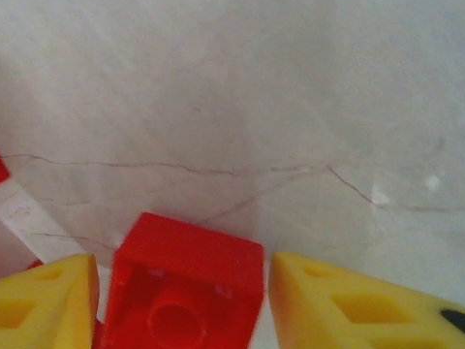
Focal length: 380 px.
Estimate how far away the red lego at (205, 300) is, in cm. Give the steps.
Real span ≈ 3.1 cm
Edges: (110, 284), (258, 309)
Apparent span = √((258 − 110)² + (309 − 284)²) = 150 px
Depth = focal length × real span / apparent span = 380 × 3.1 / 150 = 7.9 cm
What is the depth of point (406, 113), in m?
0.08
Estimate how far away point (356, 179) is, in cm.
8.8
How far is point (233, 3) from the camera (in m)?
0.09
